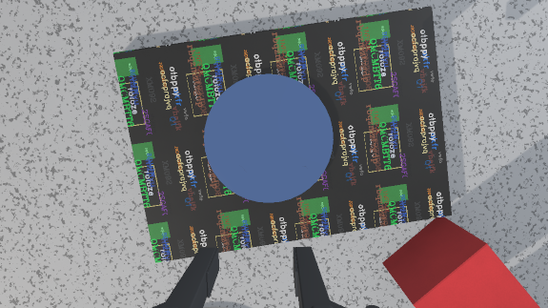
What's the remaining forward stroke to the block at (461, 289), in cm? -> About 4.8 cm along the axis.
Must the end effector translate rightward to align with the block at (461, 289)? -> Yes
